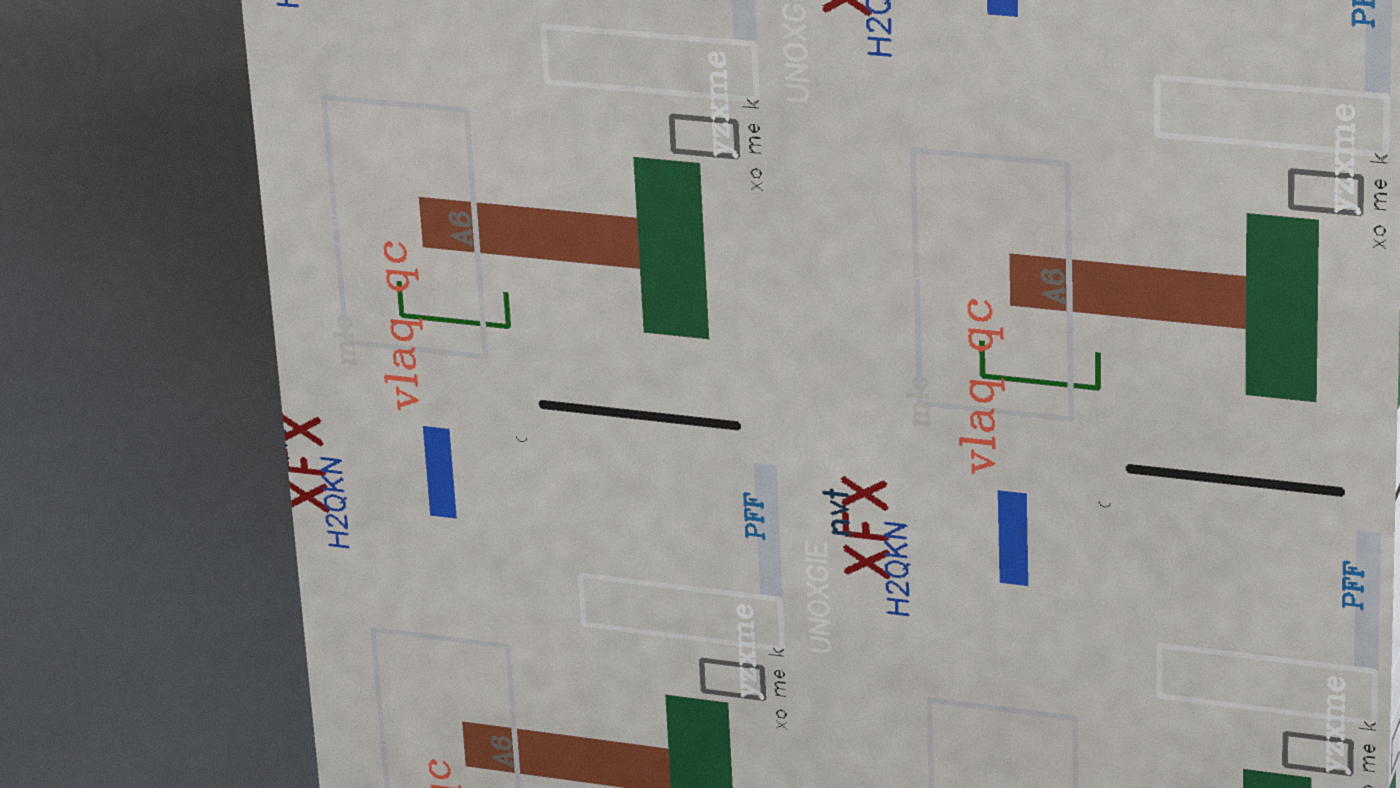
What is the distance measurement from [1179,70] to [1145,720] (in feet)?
0.40

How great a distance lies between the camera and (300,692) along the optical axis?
1.02 meters

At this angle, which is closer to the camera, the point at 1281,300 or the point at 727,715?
the point at 1281,300

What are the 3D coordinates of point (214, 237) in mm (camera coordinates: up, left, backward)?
(42, 130, -1238)

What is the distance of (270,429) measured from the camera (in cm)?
113.6

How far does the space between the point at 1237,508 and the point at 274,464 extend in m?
0.39

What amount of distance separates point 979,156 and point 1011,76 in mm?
16

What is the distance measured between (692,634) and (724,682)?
11 millimetres

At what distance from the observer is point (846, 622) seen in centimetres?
81.7

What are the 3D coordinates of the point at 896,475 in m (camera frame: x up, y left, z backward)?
(-0.014, -0.034, -0.800)

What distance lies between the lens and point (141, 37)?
1367 mm

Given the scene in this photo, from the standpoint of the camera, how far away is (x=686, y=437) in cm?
81.1

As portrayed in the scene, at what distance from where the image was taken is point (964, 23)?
0.76 meters

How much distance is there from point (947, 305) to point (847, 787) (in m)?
0.10

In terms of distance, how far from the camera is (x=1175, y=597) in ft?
2.60

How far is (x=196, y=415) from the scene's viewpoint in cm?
114.5

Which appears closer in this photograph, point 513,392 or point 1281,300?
point 1281,300

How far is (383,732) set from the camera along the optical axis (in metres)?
0.86

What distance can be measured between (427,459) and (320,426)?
2.1 cm

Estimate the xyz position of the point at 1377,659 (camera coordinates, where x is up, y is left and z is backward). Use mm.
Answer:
(-45, -115, -786)
